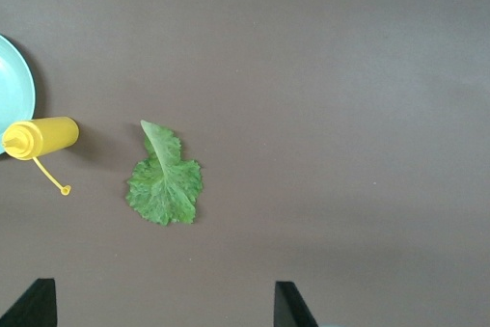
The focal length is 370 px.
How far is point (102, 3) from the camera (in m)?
0.548
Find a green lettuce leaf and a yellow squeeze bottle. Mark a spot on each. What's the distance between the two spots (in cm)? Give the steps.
Green lettuce leaf: pixel (164, 181), depth ≈ 56.6 cm
Yellow squeeze bottle: pixel (29, 140), depth ≈ 43.1 cm
Difference in the image plane ≈ 15.7 cm
Depth difference = 56.6 − 43.1 = 13.5 cm
Distance = √(difference in the image plane² + depth difference²) = √(15.7² + 13.5²) = 20.7 cm
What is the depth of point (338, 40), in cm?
54.8
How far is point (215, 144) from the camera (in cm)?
57.6
